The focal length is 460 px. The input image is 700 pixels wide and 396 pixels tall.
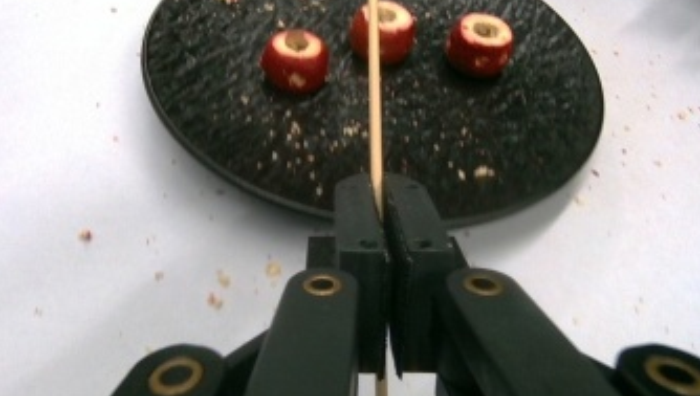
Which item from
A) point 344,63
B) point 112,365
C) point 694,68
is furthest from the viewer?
point 694,68

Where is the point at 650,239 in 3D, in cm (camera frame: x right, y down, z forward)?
(12.2, 1.7, 19.0)

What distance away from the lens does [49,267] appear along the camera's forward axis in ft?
0.498

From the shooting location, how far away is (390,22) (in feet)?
0.699

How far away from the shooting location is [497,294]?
69 mm

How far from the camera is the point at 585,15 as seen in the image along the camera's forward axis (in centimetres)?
29.0

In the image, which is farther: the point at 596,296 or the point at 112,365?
the point at 596,296

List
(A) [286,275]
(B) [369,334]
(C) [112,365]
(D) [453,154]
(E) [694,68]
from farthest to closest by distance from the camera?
(E) [694,68], (D) [453,154], (A) [286,275], (C) [112,365], (B) [369,334]

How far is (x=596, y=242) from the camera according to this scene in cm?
18.6

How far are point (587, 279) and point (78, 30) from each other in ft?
0.861

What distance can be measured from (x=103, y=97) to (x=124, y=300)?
4.03 inches

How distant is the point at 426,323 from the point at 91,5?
25.6cm

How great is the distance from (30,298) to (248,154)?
8.7 centimetres

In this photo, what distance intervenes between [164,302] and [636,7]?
1.096 ft

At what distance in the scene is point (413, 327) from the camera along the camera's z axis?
79 mm

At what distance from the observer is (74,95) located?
199 millimetres

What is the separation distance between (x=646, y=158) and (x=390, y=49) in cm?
13.1

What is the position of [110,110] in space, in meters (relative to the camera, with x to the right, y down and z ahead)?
(-0.107, -0.039, 0.196)

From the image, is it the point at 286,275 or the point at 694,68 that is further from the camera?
the point at 694,68

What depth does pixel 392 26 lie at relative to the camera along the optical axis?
0.691 ft

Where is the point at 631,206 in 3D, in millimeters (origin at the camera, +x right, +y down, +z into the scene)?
(120, 4, 199)

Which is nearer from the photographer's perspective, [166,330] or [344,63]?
[166,330]

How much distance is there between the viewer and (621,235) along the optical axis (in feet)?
0.622
